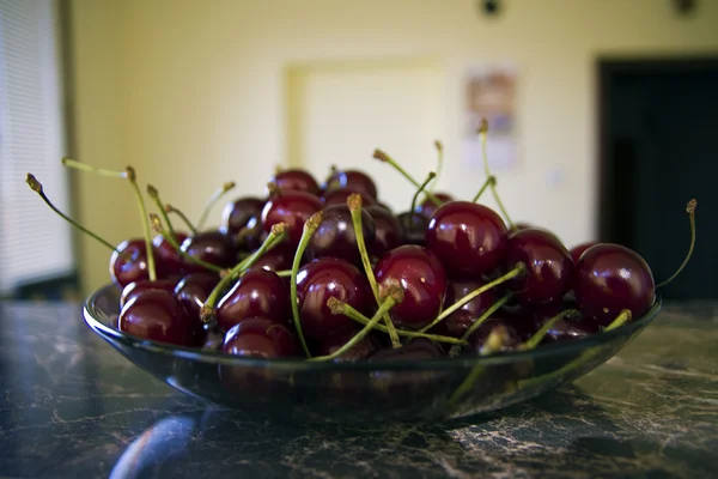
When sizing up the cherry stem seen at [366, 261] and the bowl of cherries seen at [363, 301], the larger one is the bowl of cherries.
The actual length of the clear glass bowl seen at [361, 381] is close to 147 mm.
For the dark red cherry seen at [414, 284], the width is 25 mm.
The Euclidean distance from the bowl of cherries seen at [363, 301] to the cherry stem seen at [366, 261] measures 13 mm.
